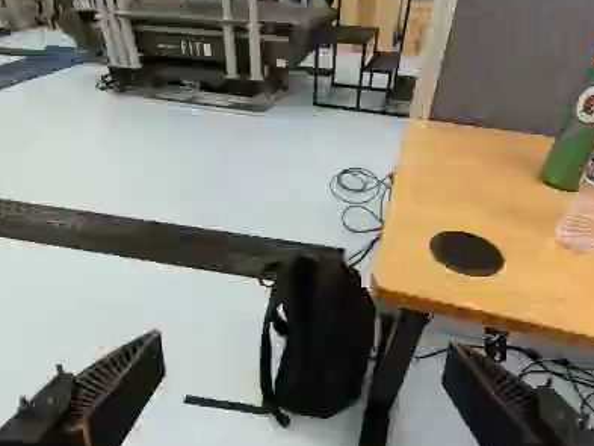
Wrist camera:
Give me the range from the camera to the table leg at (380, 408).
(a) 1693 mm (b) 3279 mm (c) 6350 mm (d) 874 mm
d
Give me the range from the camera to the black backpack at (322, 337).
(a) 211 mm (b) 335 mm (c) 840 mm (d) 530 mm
c
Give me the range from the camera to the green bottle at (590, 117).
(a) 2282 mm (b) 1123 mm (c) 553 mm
c
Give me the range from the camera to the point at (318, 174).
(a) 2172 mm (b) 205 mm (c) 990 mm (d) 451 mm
a
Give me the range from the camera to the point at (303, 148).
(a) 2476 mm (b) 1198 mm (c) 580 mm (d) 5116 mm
a
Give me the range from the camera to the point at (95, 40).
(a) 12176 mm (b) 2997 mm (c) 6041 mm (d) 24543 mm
b
